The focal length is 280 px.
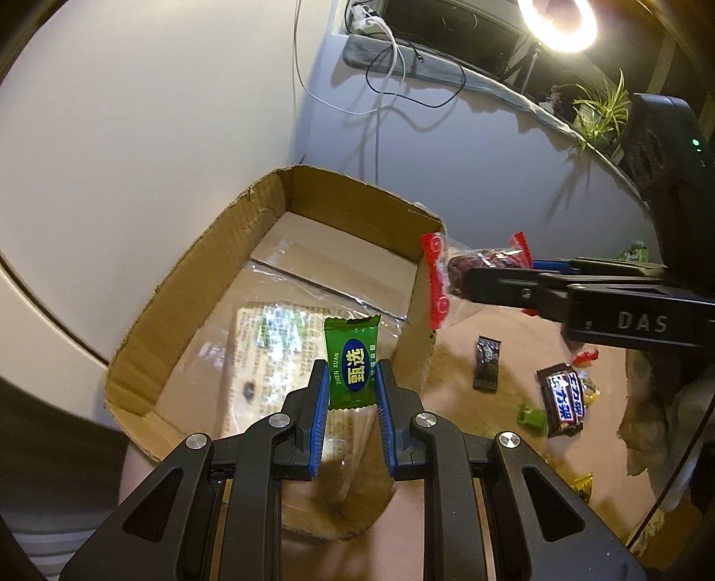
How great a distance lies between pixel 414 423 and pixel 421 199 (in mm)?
697

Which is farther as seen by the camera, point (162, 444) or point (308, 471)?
point (162, 444)

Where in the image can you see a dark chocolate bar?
[561, 400]

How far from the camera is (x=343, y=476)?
0.158m

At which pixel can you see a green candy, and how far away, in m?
(353, 369), 0.114 m

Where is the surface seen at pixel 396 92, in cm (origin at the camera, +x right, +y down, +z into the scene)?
(9.2, -44.0, 46.7)

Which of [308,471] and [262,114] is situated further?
[262,114]

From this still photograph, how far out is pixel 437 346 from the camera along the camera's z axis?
0.769 ft

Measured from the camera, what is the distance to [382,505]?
0.348 feet

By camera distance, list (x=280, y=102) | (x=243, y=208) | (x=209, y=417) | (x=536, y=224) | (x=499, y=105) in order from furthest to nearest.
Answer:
1. (x=536, y=224)
2. (x=499, y=105)
3. (x=280, y=102)
4. (x=243, y=208)
5. (x=209, y=417)

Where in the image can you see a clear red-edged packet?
(452, 273)

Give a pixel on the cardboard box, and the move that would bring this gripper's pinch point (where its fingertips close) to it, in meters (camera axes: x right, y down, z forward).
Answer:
[188,286], offset (-0.116, -0.042, 0.039)

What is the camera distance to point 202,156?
193 millimetres

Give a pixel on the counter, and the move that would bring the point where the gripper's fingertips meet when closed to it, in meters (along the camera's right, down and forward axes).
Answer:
(458, 402), offset (0.089, 0.055, 0.078)

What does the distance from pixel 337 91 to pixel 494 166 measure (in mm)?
414

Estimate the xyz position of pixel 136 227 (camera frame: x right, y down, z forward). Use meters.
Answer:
(-0.145, -0.046, 0.137)

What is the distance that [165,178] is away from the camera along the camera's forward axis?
0.153m

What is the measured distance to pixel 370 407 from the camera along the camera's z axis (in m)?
0.191

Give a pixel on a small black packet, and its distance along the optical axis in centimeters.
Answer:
[487, 364], 22.4 centimeters

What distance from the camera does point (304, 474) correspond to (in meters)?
0.066

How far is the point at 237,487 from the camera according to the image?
5.1cm

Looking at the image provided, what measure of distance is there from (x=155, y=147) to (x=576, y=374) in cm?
43.9

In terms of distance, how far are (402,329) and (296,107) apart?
438mm
